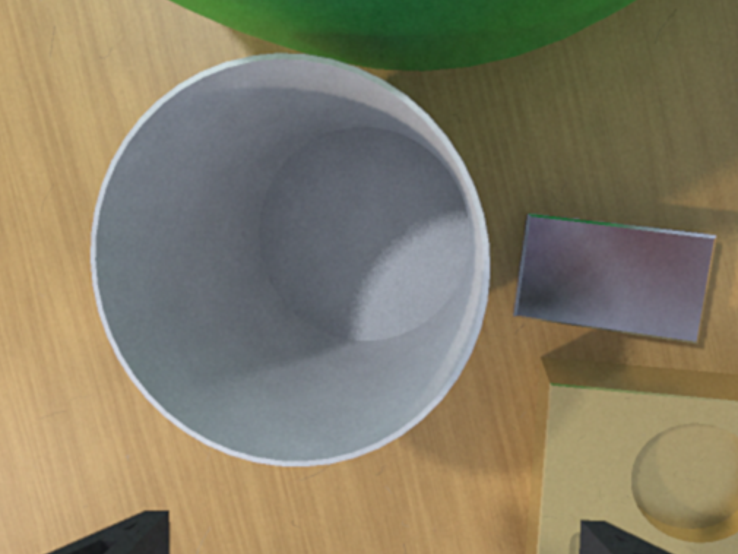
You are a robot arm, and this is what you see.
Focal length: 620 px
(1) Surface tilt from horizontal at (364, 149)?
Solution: Approx. 0°.
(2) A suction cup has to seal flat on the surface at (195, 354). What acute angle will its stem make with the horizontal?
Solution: Approx. 2°.
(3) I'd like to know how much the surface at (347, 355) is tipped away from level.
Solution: Approx. 86°.
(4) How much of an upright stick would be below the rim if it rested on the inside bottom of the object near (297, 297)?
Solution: Approx. 8.2 centimetres.
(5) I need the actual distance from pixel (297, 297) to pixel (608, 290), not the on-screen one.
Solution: Approx. 9.5 centimetres.
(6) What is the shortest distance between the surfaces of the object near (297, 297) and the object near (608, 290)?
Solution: Approx. 1.4 centimetres.
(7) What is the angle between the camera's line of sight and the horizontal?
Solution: Approx. 77°.
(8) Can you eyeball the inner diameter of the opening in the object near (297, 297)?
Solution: Approx. 7.6 centimetres.
